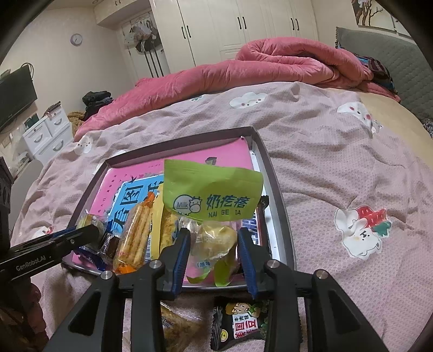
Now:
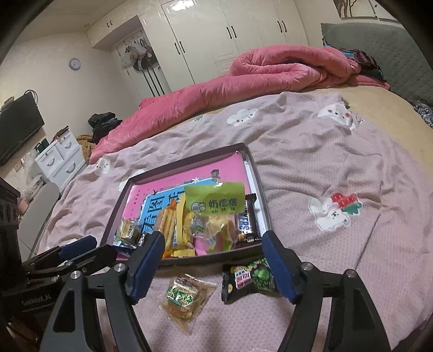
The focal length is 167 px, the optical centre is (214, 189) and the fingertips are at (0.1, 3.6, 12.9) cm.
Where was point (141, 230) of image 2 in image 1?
[107, 229]
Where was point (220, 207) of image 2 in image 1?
[220, 207]
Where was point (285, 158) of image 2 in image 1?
[305, 153]
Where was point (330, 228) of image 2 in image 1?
[362, 255]
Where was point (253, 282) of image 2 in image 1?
[260, 331]
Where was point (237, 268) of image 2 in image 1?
[237, 308]
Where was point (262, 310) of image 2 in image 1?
out of view
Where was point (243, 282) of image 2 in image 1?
[246, 332]
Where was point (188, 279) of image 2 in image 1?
[163, 312]
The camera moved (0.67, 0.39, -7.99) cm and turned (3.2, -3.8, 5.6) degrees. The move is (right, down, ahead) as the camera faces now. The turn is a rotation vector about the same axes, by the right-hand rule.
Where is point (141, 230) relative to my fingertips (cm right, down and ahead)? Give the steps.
Same point in image 1: (107, 229)
Lens distortion: too large to triangulate
Estimated depth: about 26.0 cm
Right of the camera: about -12.6 cm
Down from the camera: about 7.0 cm
Offset = (right, down, depth) - fingertips = (-12.6, 7.0, 26.0) - (0.1, 3.6, 12.9) = (-12.7, 3.4, 13.1) cm
Would closing now pinch that exact spot? no
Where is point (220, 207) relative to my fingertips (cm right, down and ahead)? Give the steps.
Same point in image 1: (220, 207)
Lens distortion: small
Without the rotation = (220, 207) rotated by (-3.2, 3.8, -5.6) degrees = (233, 215)
Parallax in x = 233 - 220 = 13 px
Pixels from centre = 233 - 214 = 19 px
Depth = (focal length * move right - pixels from centre * move ahead) / parallax = (167 * 0.67 - 19 * (-7.99)) / 13 = (111.89 - (-151.81)) / 13 = 263.7 / 13 = 20.3 cm
Right of the camera = (x - centre x) * depth / focal length = (220 - 214) * 20.3 / 167 = 0.7 cm
Down from the camera = (y - centre y) * depth / focal length = (207 - 189) * 20.3 / 167 = 2.2 cm
Offset = (right, down, depth) - fingertips = (0.7, 2.2, 20.3) - (0.1, 3.6, 12.9) = (0.6, -1.4, 7.4) cm
Would closing now pinch that exact spot? no
